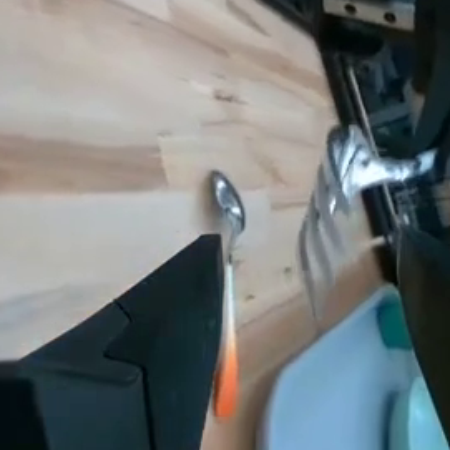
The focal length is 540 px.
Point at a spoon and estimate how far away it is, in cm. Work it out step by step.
Position in the image: (225, 191)
Endpoints: (227, 178), (230, 415)
Span in the image = sqrt((230 - 227)^2 + (415 - 178)^2) = 237 px
True span: about 16.2 cm
Distance from the camera = focal length * true span / span in the image = 540 * 16.2 / 237 = 36.9 cm
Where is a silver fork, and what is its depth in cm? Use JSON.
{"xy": [352, 168], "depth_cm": 14.8}
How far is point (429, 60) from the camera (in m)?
0.219
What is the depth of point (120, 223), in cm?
29.4
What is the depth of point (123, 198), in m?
0.303
